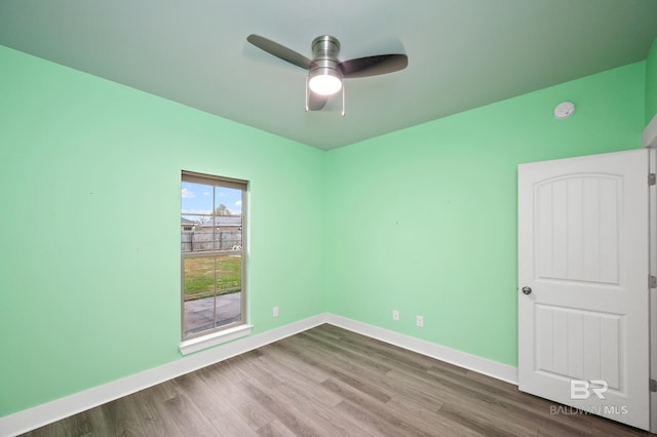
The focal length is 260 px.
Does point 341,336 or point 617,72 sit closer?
point 617,72

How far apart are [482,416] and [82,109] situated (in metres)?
4.03

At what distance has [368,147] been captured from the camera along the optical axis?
12.0ft

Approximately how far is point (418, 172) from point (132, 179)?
9.81 ft

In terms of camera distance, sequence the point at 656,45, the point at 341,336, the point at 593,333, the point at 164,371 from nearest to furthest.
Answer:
the point at 656,45 → the point at 593,333 → the point at 164,371 → the point at 341,336

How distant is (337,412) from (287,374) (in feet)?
2.32

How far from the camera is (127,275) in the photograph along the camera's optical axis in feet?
7.55

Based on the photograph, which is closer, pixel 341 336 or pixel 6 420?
pixel 6 420

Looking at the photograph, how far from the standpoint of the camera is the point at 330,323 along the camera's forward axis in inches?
157

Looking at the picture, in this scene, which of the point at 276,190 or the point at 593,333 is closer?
the point at 593,333

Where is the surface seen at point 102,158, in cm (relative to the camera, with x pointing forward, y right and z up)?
(220, -193, 51)

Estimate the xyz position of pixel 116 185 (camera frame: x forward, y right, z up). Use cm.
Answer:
(226, -186, 29)

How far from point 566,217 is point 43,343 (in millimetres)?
4229

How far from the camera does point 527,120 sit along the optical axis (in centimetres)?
242

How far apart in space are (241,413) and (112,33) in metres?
2.86

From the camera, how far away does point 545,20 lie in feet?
5.06

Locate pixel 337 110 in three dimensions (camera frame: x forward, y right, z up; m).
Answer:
(2.74, 0.09, 1.15)

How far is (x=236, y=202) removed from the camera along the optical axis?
320 cm

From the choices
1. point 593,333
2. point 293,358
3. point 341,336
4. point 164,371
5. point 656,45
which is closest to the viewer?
point 656,45

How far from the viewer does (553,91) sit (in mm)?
2283

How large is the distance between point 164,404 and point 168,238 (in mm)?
1422

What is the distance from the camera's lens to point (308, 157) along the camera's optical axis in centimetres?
394

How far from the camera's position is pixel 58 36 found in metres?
1.70
